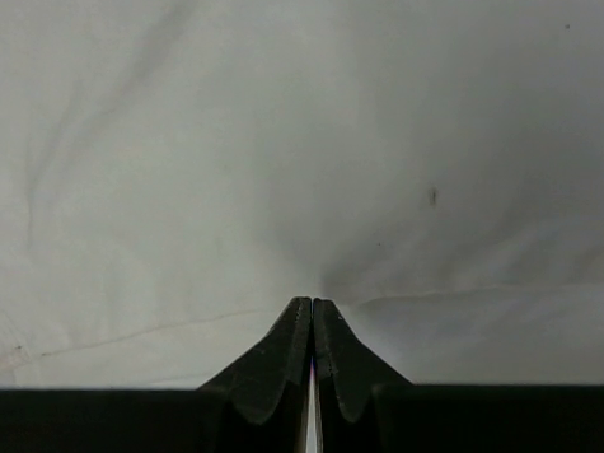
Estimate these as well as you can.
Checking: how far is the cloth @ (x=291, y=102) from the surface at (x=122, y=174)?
7.3 cm.
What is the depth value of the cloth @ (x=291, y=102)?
13.9 cm.
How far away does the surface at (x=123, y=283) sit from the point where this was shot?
21.2 cm.
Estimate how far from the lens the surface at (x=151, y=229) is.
18.8 cm.
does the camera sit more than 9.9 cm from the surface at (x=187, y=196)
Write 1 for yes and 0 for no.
1
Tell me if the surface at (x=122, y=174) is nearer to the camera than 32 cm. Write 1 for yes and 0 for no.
1
